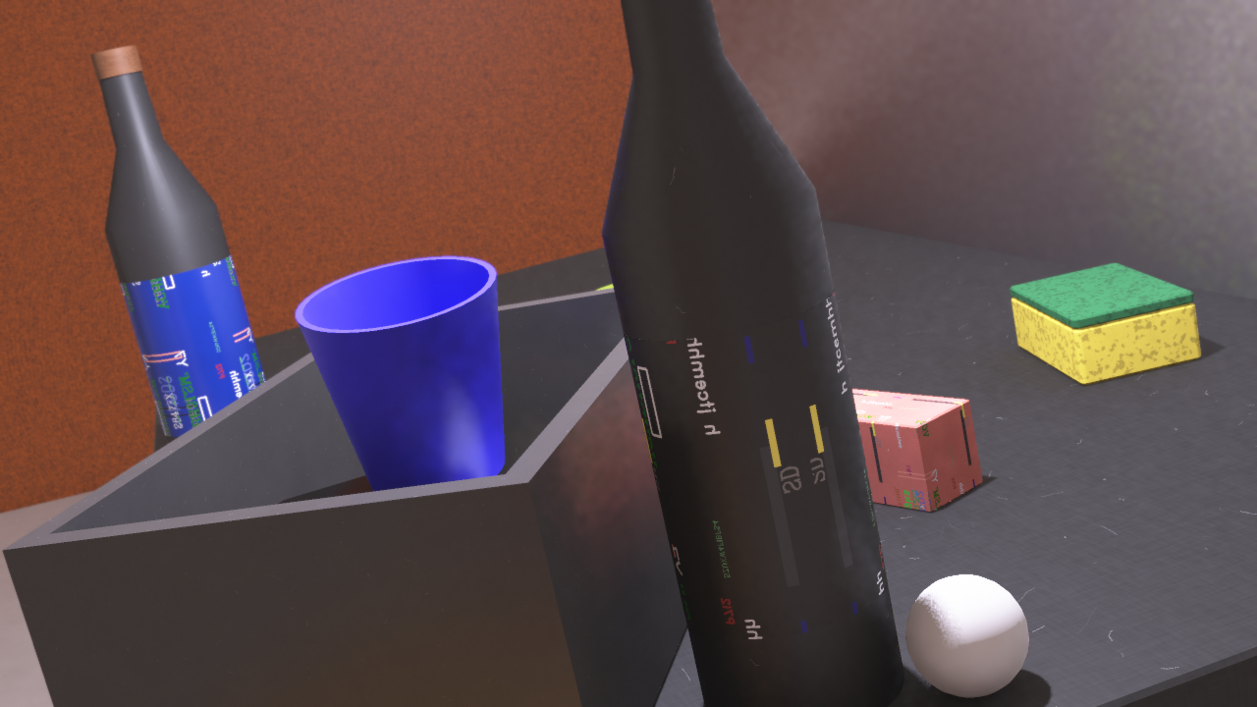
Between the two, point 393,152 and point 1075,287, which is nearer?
point 1075,287

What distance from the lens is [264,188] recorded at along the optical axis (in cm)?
362.2

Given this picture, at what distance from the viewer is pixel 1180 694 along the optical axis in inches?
20.16

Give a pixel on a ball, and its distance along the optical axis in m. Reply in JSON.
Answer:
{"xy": [967, 635], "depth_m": 0.508}

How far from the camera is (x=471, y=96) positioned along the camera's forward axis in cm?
364.9

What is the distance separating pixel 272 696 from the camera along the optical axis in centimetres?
51.9

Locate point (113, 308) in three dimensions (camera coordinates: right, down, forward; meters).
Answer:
(-1.259, -0.109, 3.628)

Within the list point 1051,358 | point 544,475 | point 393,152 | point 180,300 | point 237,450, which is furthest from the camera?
point 393,152

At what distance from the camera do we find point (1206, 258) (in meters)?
0.970

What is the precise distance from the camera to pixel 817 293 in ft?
1.649

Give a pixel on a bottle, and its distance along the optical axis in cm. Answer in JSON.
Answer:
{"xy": [172, 261], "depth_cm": 98.8}

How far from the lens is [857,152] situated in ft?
4.691

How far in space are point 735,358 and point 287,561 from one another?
0.544 feet

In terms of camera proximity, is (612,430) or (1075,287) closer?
(612,430)

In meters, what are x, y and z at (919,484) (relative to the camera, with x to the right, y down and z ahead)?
(0.138, 0.062, 0.704)

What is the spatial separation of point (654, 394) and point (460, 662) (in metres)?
0.112

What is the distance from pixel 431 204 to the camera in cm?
368.8

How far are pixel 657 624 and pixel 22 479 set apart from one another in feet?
11.301

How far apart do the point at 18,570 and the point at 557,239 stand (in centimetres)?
324.3
